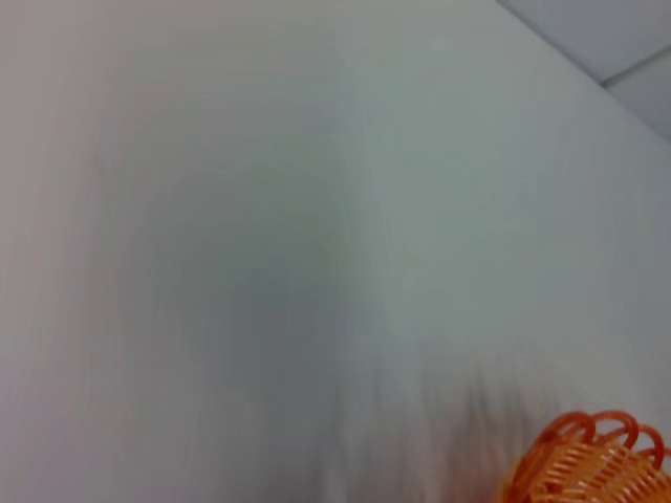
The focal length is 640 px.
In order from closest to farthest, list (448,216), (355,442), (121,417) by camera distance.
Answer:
(121,417) < (355,442) < (448,216)

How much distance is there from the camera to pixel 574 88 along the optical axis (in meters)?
0.49

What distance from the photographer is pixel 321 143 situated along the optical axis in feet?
0.93

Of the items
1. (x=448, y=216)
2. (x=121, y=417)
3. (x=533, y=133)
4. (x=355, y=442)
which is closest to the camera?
(x=121, y=417)

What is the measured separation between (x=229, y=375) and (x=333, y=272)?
66 mm

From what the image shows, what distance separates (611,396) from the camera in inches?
14.35

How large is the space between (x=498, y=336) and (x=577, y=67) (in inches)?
11.55

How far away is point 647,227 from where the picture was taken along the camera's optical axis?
1.621ft

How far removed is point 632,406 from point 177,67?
31.3 cm

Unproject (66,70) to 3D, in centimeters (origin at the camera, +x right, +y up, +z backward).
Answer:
(-9.0, 6.3, -22.1)

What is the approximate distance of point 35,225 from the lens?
192 mm

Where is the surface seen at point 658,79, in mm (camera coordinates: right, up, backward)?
(266, 141, -519)

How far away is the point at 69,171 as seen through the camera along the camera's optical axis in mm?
206

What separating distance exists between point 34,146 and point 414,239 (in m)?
0.16

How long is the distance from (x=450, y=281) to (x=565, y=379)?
0.10m

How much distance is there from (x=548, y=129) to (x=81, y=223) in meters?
0.33

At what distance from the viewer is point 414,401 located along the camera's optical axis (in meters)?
0.26

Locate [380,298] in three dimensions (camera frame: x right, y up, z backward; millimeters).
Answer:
(22, -18, -268)

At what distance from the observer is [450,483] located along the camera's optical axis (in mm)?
261

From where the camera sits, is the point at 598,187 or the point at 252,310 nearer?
the point at 252,310

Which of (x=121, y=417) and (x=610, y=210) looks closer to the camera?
(x=121, y=417)

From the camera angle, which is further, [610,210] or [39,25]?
[610,210]

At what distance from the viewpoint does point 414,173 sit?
315 mm
